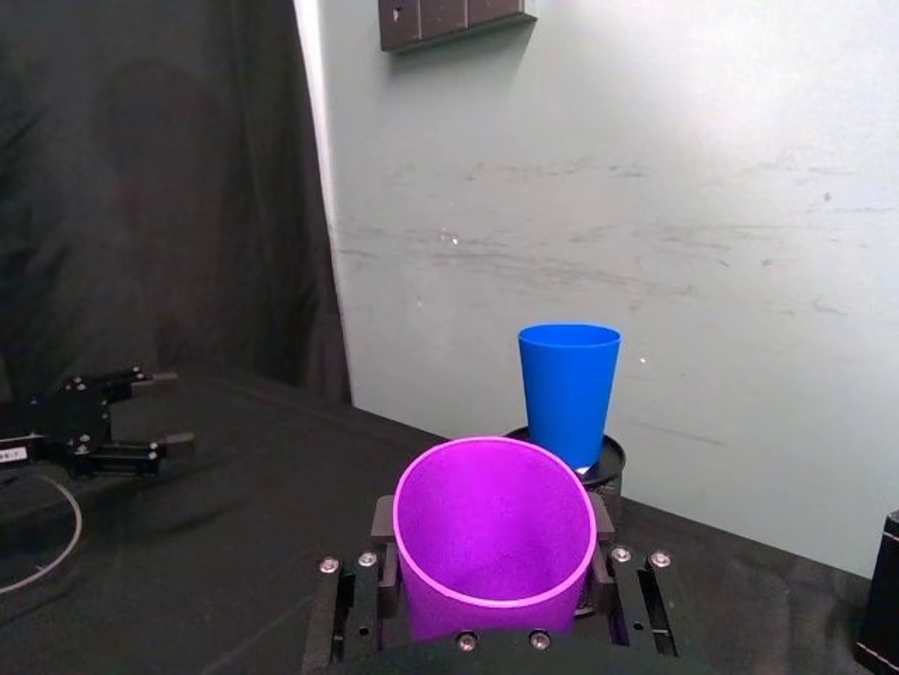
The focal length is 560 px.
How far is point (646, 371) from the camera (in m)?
0.73
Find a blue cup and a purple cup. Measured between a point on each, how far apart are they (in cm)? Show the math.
Blue cup: pixel (569, 359), depth: about 31.8 cm
Purple cup: pixel (495, 523), depth: about 16.9 cm
Gap in the image plane: about 7.1 cm
Depth gap = 31.8 - 16.9 = 14.9 cm
Straight-line distance = sqrt(gap in the image plane^2 + depth gap^2) = sqrt(7.1^2 + 14.9^2) = 16.5 cm
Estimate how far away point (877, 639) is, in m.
0.30
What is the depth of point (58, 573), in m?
0.40
